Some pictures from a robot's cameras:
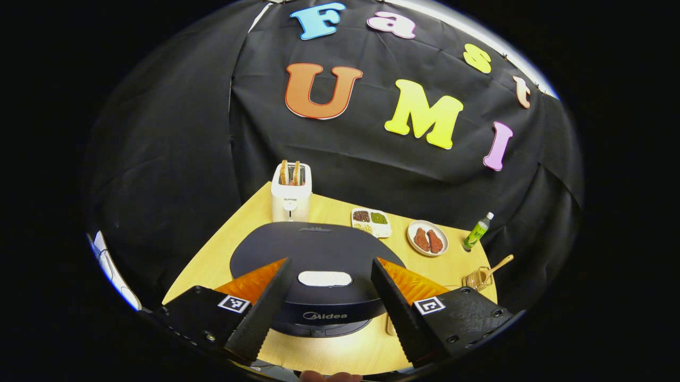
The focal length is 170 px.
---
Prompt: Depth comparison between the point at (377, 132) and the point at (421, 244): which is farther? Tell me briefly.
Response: The point at (377, 132) is the farther one.

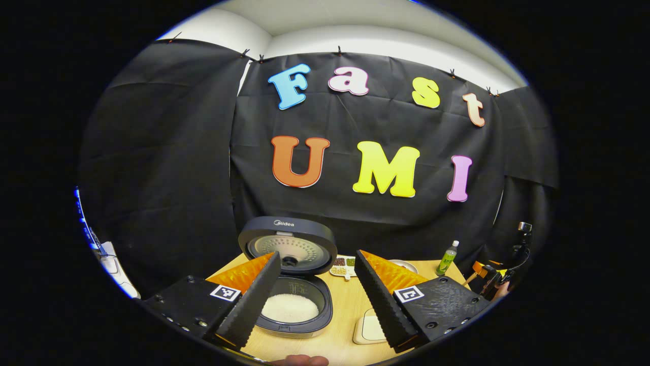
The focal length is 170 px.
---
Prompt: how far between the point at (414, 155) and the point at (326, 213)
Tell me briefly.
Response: It comes to 57.6 cm.

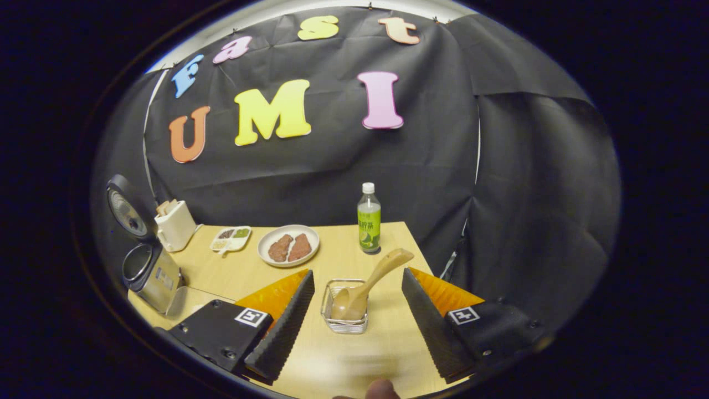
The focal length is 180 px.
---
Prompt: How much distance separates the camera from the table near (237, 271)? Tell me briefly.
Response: Roughly 40.9 cm from the viewpoint.

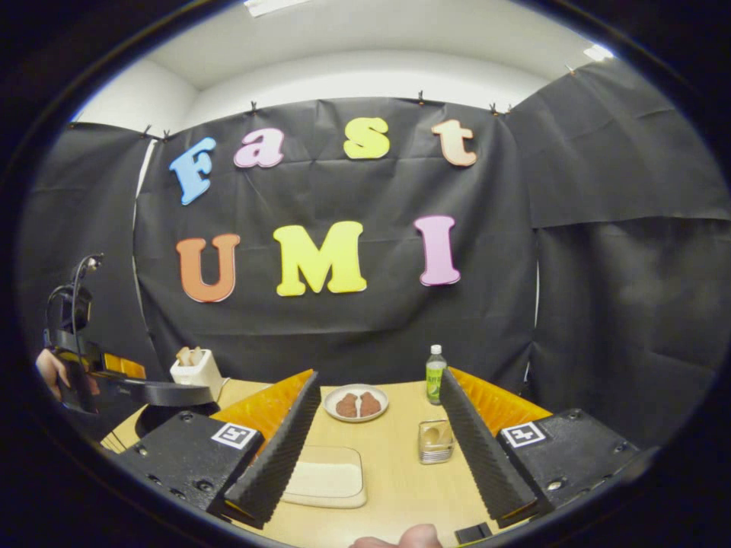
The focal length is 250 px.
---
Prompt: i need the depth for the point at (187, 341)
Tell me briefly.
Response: Around 81.9 cm.

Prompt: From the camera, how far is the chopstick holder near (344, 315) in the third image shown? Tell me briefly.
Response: It's roughly 24.7 cm from the lens.

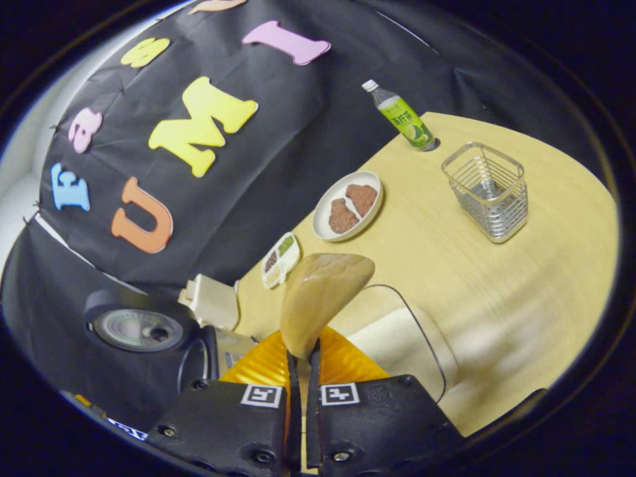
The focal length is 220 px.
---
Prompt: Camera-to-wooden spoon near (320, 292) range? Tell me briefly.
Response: Close to 8.7 cm.

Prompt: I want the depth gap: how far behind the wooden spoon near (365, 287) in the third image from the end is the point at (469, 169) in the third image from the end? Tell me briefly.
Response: Around 45.9 cm deeper.

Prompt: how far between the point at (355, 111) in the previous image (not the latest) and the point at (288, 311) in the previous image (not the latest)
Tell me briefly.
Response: Approximately 108.5 cm.

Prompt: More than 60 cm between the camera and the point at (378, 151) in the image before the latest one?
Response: Yes

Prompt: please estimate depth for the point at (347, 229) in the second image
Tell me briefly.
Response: Maybe 82.3 cm.

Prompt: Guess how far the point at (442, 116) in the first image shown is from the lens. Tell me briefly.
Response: Estimated at 55.8 cm.

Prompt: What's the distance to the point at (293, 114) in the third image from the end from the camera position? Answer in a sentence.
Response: The point at (293, 114) in the third image from the end sits about 63.3 cm away.

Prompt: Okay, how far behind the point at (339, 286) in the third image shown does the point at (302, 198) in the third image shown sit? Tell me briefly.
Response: 46.9 cm behind.

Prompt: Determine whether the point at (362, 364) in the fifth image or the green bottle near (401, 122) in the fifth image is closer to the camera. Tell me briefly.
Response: The point at (362, 364) in the fifth image is nearer.

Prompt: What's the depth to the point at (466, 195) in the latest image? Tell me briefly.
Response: Roughly 22.1 cm from the viewpoint.

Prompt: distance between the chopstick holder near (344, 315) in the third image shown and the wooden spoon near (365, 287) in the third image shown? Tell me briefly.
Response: I get 7.4 cm.

